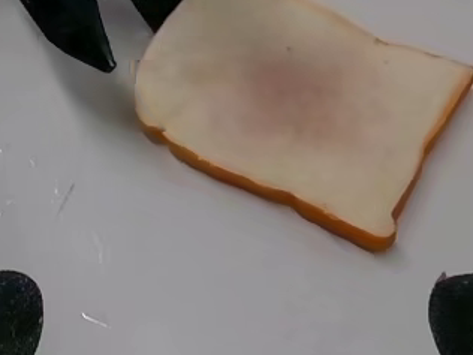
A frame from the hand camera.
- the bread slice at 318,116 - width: 5 in
